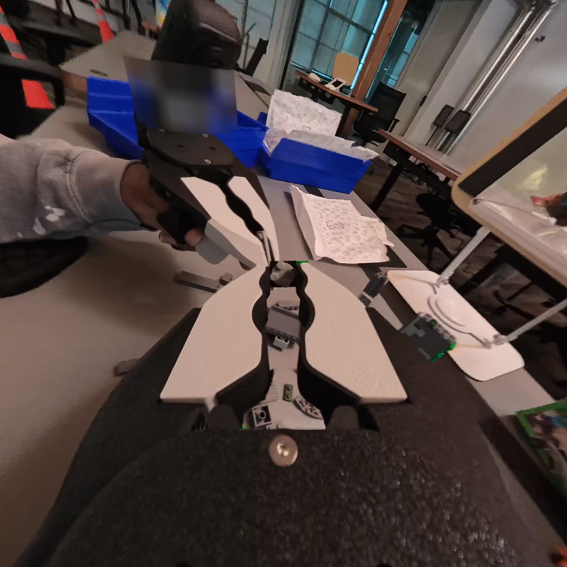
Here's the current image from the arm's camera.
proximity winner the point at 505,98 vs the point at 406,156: the point at 406,156
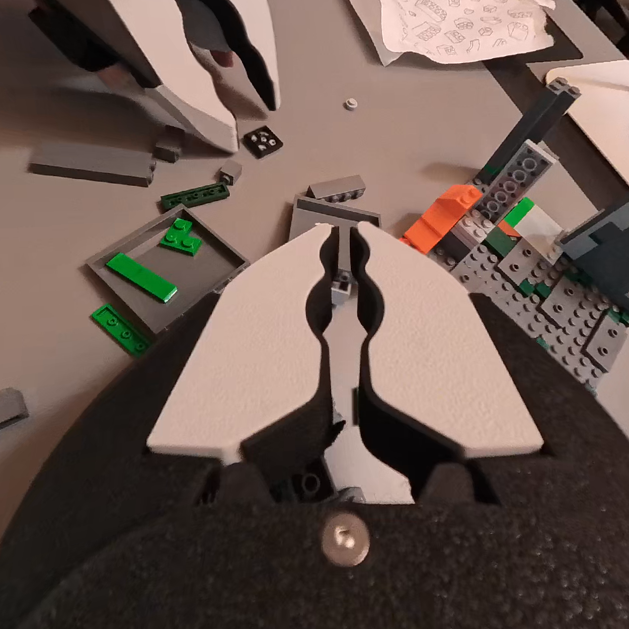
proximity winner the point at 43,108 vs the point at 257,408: the point at 257,408
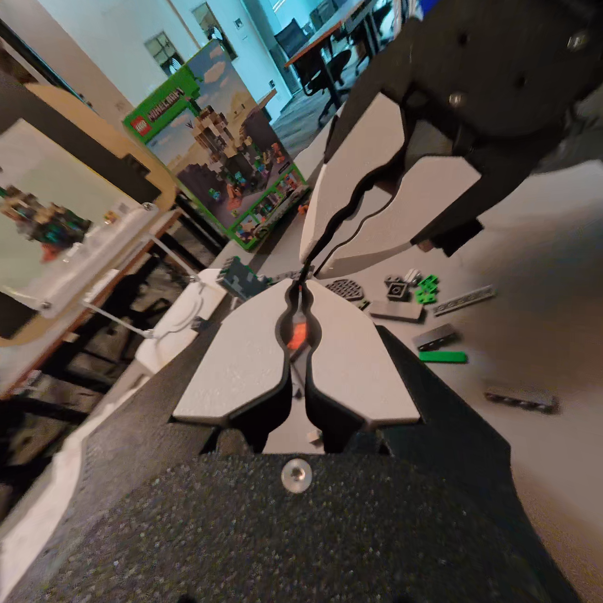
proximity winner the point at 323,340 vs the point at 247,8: the point at 323,340
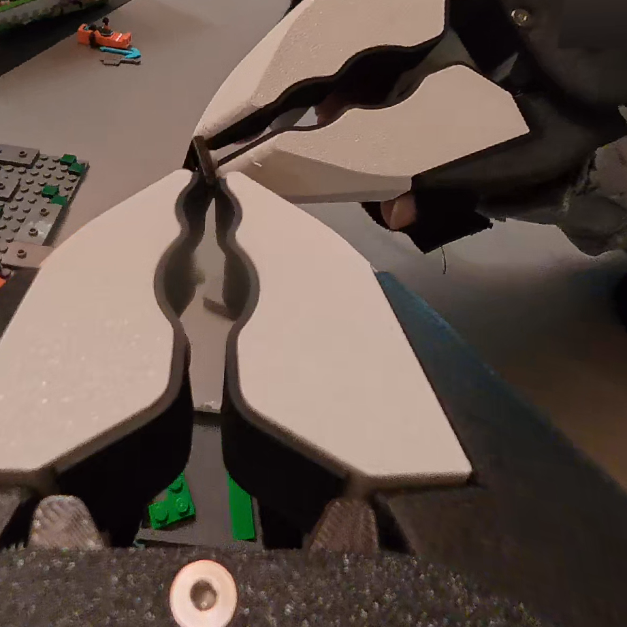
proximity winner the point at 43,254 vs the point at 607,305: the point at 43,254
